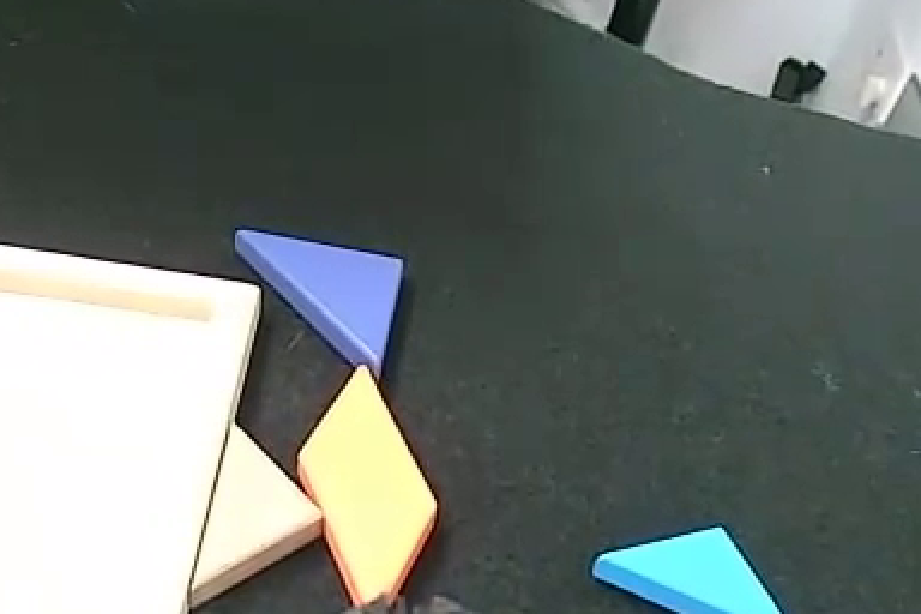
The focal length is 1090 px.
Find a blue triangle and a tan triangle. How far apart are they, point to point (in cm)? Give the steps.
Blue triangle: pixel (691, 574), depth: about 25.2 cm
Tan triangle: pixel (260, 519), depth: about 24.1 cm
Gap across the image: about 9.9 cm
Depth gap = 25.2 - 24.1 = 1.1 cm
Straight-line distance = sqrt(gap across the image^2 + depth gap^2) = sqrt(9.9^2 + 1.1^2) = 10.0 cm
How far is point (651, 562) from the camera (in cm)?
25.2
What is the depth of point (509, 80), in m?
0.416
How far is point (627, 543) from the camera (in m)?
0.264
